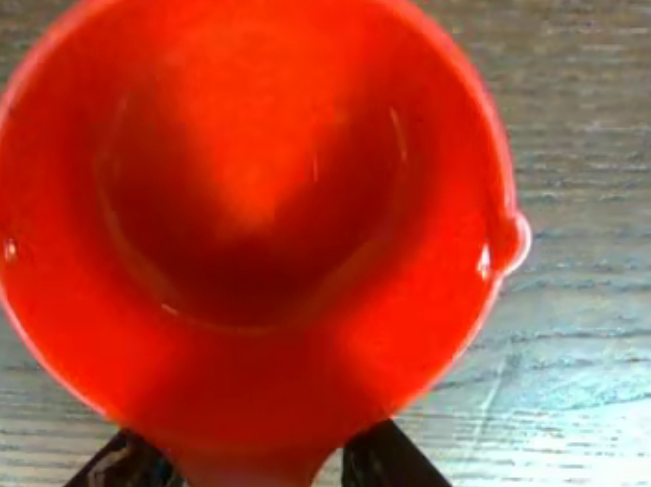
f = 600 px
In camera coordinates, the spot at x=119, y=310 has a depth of 3.3 inches.
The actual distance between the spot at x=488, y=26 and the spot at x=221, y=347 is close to 2.5 inches.
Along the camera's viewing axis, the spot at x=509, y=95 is 3.8 inches out.
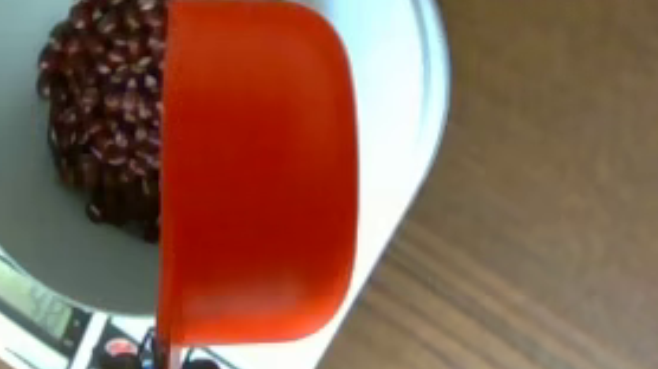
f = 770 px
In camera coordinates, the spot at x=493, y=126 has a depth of 10.6 inches.
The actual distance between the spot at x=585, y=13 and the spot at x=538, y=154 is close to 1.9 inches.
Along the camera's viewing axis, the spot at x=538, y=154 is 10.5 inches out.
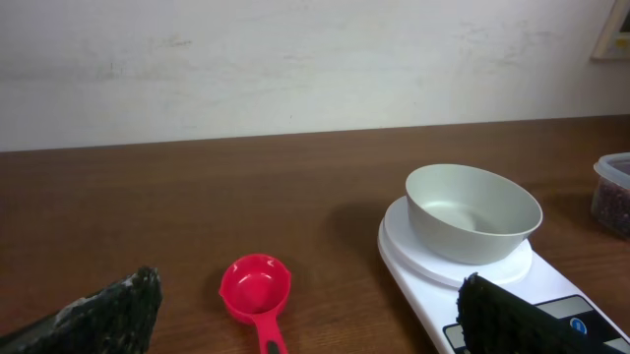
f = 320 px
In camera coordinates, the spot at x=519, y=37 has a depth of 25.7 inches.
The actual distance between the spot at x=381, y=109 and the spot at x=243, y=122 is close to 11.0 inches.
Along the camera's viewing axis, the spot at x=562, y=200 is 18.0 inches out.
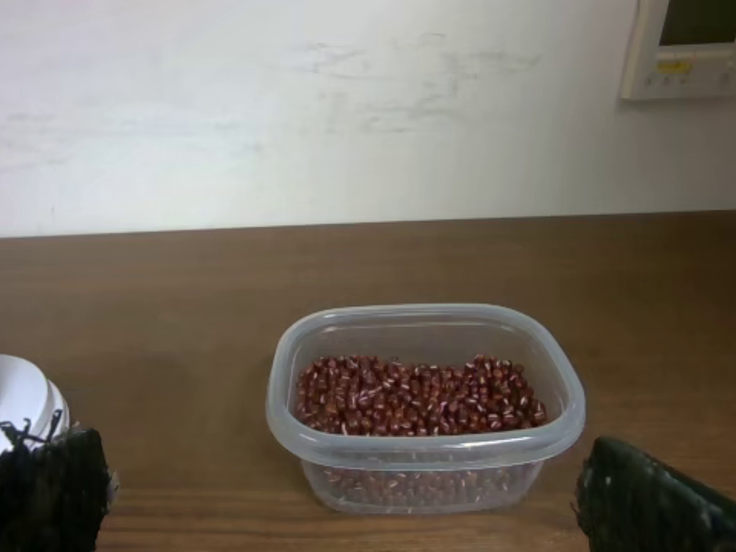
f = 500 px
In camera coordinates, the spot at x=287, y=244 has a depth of 22.9 inches.
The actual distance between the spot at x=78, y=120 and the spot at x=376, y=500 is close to 21.1 inches.
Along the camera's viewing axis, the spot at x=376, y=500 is 10.3 inches out.
